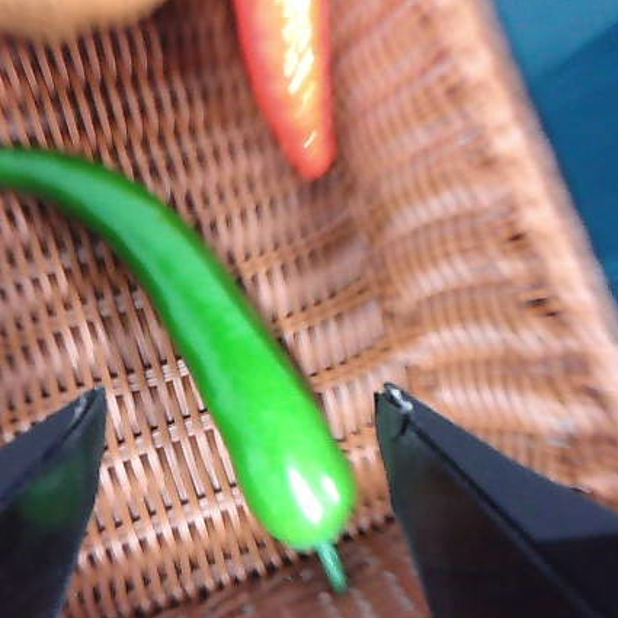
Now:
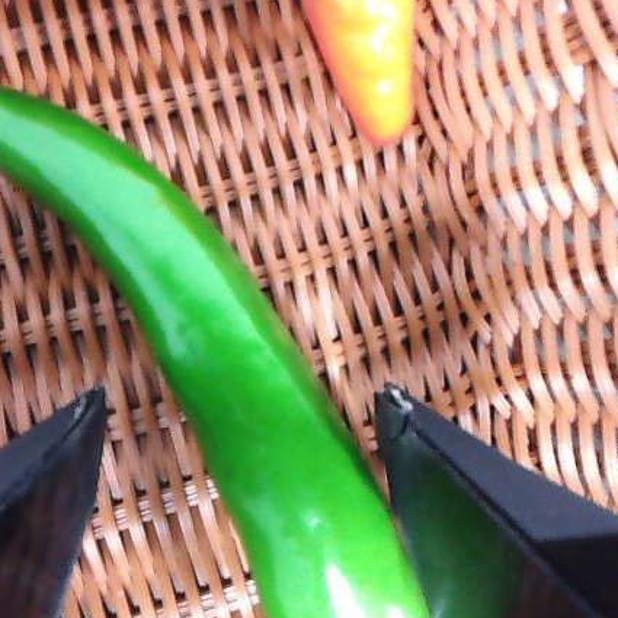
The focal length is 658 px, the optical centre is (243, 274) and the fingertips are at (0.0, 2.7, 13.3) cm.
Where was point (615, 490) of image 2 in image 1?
[489, 407]
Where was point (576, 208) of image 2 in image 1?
[444, 213]
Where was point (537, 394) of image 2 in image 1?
[435, 347]
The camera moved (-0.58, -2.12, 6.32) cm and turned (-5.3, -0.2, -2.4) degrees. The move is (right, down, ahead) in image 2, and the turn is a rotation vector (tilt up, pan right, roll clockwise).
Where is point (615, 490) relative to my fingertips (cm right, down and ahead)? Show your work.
In image 1: (489, 407)
Lens distortion: small
Without the rotation = (489, 407) rotated by (5.3, 0.2, 2.4) degrees = (483, 355)
Disparity in y = 355 − 490 = -135 px
Pixels from centre = 355 − 274 = 81 px
Depth = (focal length × move down − pixels from centre × move ahead) ÷ disparity = (658 × (-2.12) − 81 × 6.32) ÷ (-135) = (-1394.96 − 511.92) ÷ (-135) = -1906.88 ÷ (-135) = 14.1 cm
Right of the camera = (x − centre x) × depth ÷ focal length = (615 − 243) × 14.1 ÷ 658 = 8.0 cm
Down from the camera = (y − centre y) × depth ÷ focal length = (490 − 274) × 14.1 ÷ 658 = 4.6 cm
Offset = (right, down, depth) − fingertips = (8.0, 4.6, 14.1) − (0.0, 2.7, 13.3) = (8.0, 1.9, 0.8) cm
Would closing now pinch that exact spot? no
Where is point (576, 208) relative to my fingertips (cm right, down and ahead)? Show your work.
In image 1: (444, 213)
Lens distortion: small
Without the rotation = (444, 213) rotated by (5.3, 0.2, 2.4) degrees = (453, 160)
Disparity in x = 453 − 576 = -123 px
Pixels from centre = 453 − 243 = 210 px
Depth = (focal length × move right − pixels from centre × move ahead) ÷ disparity = (658 × (-0.58) − 210 × 6.32) ÷ (-123) = (-381.64 − 1327.2) ÷ (-123) = -1708.84 ÷ (-123) = 13.9 cm
Right of the camera = (x − centre x) × depth ÷ focal length = (576 − 243) × 13.9 ÷ 658 = 7.0 cm
Down from the camera = (y − centre y) × depth ÷ focal length = (208 − 274) × 13.9 ÷ 658 = -1.4 cm
Offset = (right, down, depth) − fingertips = (7.0, -1.4, 13.9) − (0.0, 2.7, 13.3) = (7.0, -4.1, 0.6) cm
Would closing now pinch that exact spot? no
